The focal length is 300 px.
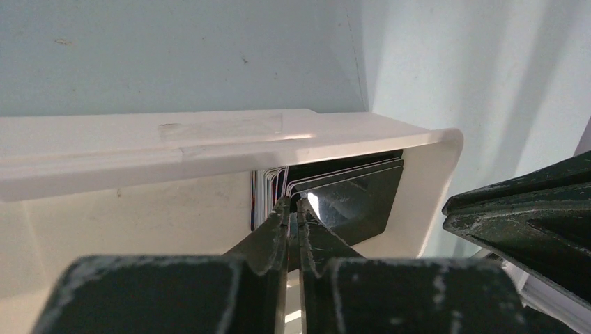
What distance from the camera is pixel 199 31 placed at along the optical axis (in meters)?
0.131

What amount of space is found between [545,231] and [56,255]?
0.742 ft

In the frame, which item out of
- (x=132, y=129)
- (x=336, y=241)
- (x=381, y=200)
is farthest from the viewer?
(x=381, y=200)

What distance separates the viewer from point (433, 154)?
0.172 metres

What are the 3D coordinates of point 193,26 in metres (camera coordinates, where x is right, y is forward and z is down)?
(-0.045, 0.128, -0.061)

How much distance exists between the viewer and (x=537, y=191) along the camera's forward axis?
13.8 centimetres

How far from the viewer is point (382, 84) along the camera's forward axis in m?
0.200

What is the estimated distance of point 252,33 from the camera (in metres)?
0.143

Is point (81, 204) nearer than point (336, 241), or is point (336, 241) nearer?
point (336, 241)

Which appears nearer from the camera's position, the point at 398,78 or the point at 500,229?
the point at 500,229

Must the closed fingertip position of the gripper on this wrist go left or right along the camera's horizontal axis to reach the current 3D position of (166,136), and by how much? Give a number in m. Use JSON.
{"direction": "left", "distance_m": 0.048}

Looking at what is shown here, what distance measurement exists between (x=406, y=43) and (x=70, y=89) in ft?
0.611

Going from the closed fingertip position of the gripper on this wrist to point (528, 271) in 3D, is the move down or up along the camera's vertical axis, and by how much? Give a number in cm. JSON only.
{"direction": "down", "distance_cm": 3.2}

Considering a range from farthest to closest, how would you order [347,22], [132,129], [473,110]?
[473,110] > [347,22] > [132,129]

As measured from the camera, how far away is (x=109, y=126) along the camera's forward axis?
0.376 feet

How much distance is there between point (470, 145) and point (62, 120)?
317mm

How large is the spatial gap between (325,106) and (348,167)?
0.042 m

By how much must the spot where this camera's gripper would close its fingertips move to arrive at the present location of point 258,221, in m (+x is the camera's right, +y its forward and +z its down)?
(-0.022, 0.035, 0.014)

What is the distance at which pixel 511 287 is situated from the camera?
32mm

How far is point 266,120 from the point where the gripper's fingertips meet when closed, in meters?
0.046

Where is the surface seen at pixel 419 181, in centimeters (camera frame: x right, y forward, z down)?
(7.4, 18.2, 0.9)

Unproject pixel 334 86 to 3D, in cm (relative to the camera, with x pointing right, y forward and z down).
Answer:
(2.2, 18.1, -4.9)

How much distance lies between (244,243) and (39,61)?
0.101 m

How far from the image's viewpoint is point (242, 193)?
17.6 centimetres

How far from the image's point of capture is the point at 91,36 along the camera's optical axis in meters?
0.112

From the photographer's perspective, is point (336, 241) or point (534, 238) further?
point (534, 238)
